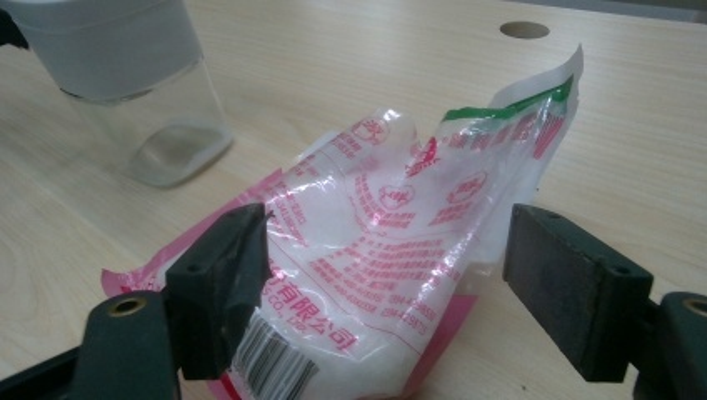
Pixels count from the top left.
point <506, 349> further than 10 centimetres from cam Yes
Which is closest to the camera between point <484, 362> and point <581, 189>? Point <484, 362>
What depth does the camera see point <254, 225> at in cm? 9.0 centimetres
